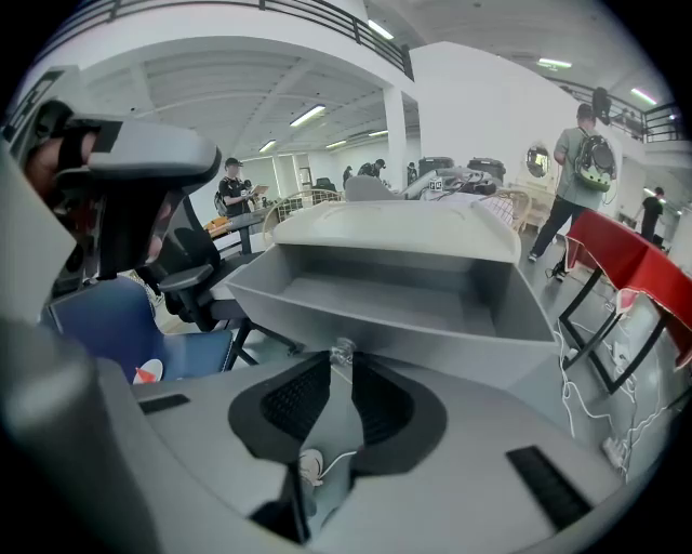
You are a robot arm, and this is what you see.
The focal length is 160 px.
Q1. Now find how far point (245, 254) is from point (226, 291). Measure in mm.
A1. My estimate is 444 millimetres.

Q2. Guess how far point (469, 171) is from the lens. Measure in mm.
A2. It's about 892 millimetres away.

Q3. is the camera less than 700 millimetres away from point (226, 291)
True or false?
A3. true

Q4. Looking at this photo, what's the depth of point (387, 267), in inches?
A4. It's roughly 8.1 inches from the lens.

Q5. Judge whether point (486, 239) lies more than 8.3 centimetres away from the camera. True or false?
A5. true

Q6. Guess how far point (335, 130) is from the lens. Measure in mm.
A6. Around 4179 millimetres.

